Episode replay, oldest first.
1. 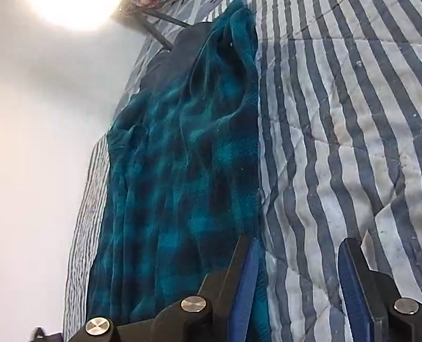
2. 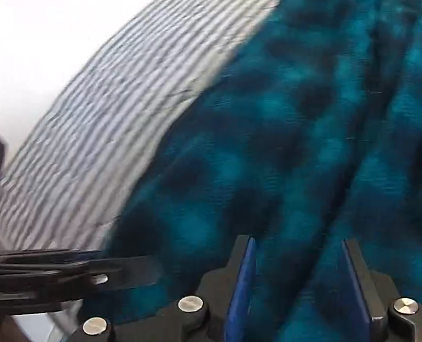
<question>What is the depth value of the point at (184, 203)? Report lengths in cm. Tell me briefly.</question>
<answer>Estimated at 22.5 cm.</answer>
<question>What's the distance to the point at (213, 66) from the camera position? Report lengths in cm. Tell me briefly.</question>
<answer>Its depth is about 35.9 cm.</answer>
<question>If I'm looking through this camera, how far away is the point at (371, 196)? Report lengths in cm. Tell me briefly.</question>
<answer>The point at (371, 196) sits about 17.8 cm away.</answer>
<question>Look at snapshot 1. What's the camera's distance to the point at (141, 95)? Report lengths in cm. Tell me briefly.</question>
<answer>The camera is 69.8 cm from the point at (141, 95).</answer>
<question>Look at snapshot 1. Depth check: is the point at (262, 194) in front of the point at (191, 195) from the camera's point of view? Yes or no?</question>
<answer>yes</answer>
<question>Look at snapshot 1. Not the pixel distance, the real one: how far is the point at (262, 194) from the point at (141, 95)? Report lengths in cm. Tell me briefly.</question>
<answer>Straight line: 49.4 cm.</answer>
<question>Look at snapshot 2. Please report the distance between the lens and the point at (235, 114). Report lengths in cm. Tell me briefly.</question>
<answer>Approximately 24.7 cm.</answer>
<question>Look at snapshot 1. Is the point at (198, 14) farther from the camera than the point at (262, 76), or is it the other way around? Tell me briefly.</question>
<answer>The point at (198, 14) is further.</answer>
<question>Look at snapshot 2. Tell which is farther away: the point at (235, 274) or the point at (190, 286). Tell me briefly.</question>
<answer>The point at (190, 286), by depth.</answer>
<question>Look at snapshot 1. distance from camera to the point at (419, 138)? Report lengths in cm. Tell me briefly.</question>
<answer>Looks like 18.4 cm.</answer>
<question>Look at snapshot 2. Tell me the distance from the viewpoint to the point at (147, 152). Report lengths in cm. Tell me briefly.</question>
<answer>Somewhere near 32.1 cm.</answer>
